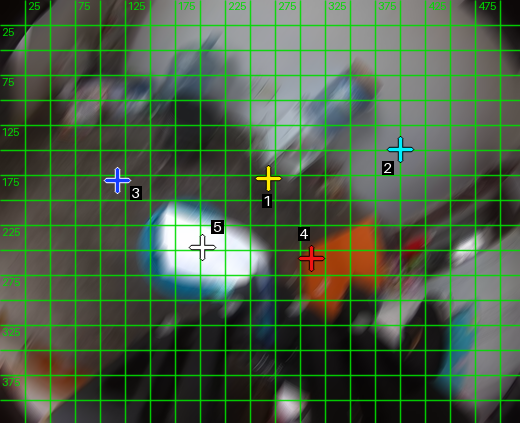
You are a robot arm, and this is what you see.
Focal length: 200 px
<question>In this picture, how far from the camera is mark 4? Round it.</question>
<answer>The camera is 97 cm from mark 4.</answer>
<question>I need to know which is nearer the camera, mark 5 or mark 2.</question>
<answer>Looks like mark 5.</answer>
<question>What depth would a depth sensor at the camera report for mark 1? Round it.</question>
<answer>About 114 cm from the camera.</answer>
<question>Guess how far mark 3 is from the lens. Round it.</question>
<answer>Around 61 cm.</answer>
